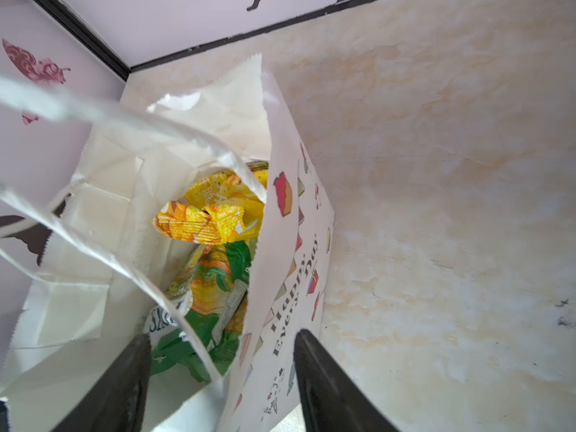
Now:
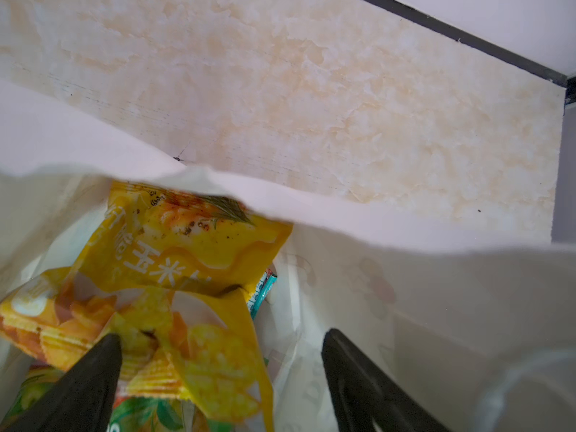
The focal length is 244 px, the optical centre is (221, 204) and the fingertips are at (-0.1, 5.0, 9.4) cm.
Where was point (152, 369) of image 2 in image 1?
[207, 230]
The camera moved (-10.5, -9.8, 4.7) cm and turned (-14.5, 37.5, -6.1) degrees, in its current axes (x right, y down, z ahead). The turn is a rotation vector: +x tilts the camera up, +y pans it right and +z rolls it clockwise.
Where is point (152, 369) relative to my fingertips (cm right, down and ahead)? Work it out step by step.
Match in image 1: (207, 230)
Lens distortion: small
With the camera's turn undone = (207, 230) rotated by (14.5, -37.5, 6.1) degrees = (9, 151)
Shift in y = 151 − 369 = -218 px
Pixels from centre = 151 − 204 = -53 px
Depth = (focal length × move down − pixels from centre × move ahead) / shift = (244 × (-9.8) − (-53) × 4.7) / (-218) = (-2391.2 − (-249.1)) / (-218) = -2142.1 / (-218) = 9.8 cm
Right of the camera ≈ -2.8 cm
Down from the camera ≈ 6.2 cm
Offset = (right, down, depth) − fingertips = (-2.8, 6.2, 9.8) − (-0.1, 5.0, 9.4) = (-2.7, 1.2, 0.4) cm
Is that point where the fingertips would close? maybe
